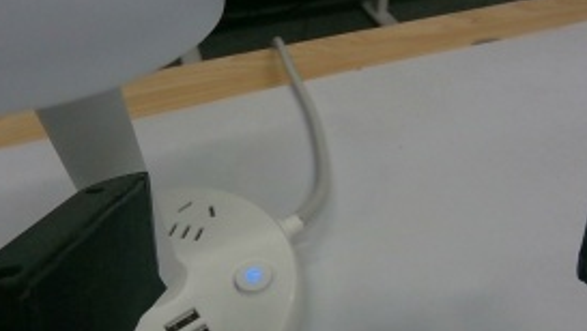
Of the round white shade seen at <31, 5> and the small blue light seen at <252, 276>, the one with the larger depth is the small blue light.
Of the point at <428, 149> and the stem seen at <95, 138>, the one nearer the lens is the stem seen at <95, 138>.
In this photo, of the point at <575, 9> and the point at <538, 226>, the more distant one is the point at <575, 9>.
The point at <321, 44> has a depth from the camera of 44.2 centimetres.
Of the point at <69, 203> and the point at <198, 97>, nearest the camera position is the point at <69, 203>.
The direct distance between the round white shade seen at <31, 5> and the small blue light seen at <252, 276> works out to 13.5 centimetres.
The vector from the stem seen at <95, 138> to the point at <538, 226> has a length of 22.1 centimetres.
